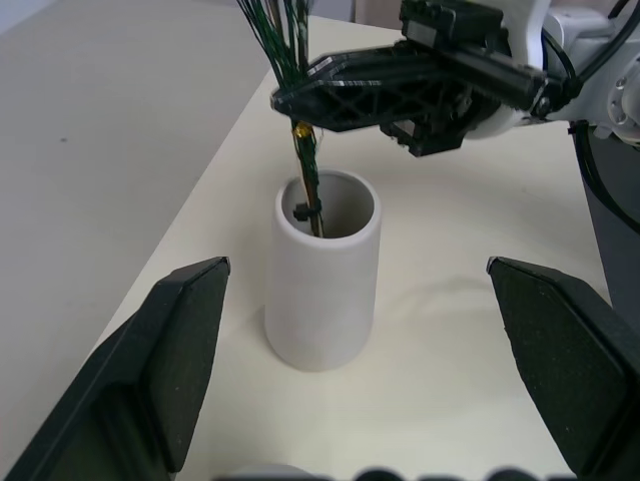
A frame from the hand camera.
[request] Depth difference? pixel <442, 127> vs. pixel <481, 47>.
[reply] Around 28 mm.
